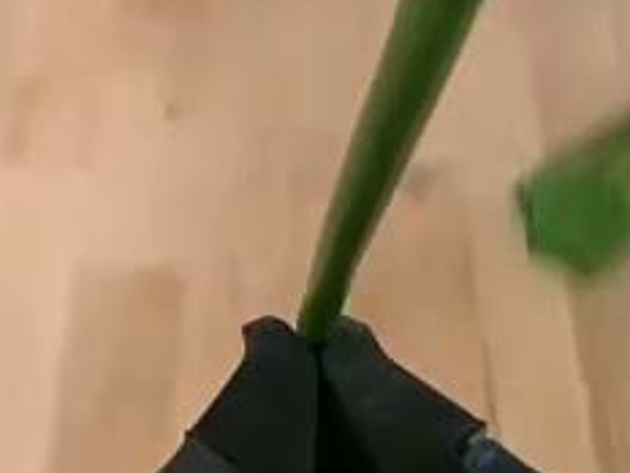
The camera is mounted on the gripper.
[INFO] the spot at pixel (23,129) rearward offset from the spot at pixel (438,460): 0.34 m
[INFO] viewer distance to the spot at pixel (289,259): 0.41 m
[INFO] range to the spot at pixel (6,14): 0.45 m
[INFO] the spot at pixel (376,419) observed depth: 0.08 m
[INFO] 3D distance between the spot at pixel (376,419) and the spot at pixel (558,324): 0.37 m
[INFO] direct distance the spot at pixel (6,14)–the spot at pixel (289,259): 0.20 m
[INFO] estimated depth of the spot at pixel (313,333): 0.10 m
